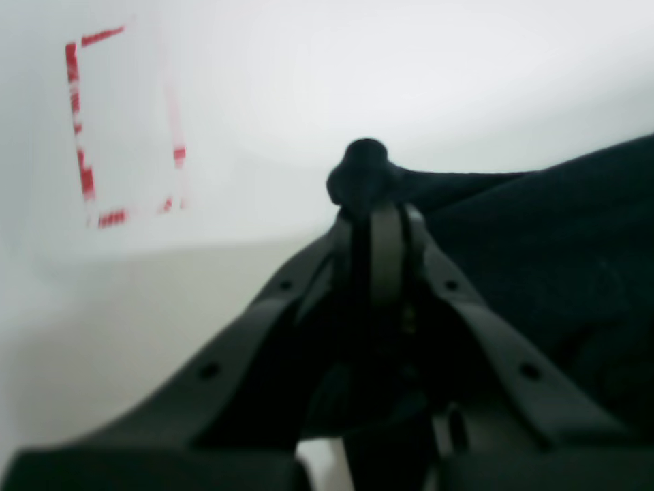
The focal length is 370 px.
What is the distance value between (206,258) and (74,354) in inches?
4.83

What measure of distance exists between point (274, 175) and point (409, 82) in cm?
10.6

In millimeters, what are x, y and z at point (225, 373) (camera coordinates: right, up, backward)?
(-17, -21, -65)

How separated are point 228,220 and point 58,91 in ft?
0.628

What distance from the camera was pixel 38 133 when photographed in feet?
1.065

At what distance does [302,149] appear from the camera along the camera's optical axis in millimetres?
248

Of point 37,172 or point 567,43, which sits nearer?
point 567,43

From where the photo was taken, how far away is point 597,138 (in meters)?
0.193

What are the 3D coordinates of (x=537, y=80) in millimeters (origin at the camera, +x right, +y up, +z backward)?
(126, 99, -208)

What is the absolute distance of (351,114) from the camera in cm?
24.1

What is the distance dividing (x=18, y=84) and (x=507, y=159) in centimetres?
39.2

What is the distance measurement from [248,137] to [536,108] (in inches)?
7.28

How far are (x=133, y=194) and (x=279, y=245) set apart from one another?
0.398 feet

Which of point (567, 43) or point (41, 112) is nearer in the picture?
point (567, 43)

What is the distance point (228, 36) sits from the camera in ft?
0.911

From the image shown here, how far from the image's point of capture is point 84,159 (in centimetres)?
30.5

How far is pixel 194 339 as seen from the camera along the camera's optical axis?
25.5 centimetres

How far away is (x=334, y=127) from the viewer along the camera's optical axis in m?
0.243

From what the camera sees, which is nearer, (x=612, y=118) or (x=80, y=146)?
(x=612, y=118)

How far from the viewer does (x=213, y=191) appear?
0.265 metres

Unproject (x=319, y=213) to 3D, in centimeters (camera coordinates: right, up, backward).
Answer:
(-0.4, 2.1, -23.8)
